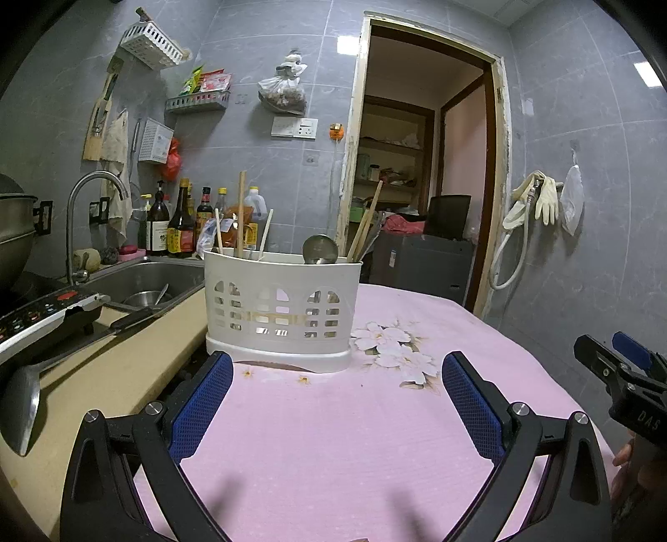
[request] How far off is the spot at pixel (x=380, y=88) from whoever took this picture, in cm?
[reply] 183.2 centimetres.
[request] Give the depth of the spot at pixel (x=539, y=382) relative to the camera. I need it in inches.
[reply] 10.4 inches.
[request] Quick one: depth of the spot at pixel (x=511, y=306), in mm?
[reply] 999 millimetres.
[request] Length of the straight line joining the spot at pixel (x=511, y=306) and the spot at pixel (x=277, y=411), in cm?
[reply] 118.5 centimetres.
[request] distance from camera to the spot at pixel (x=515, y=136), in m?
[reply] 0.856 metres.
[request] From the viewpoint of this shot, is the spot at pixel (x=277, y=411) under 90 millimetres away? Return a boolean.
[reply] False
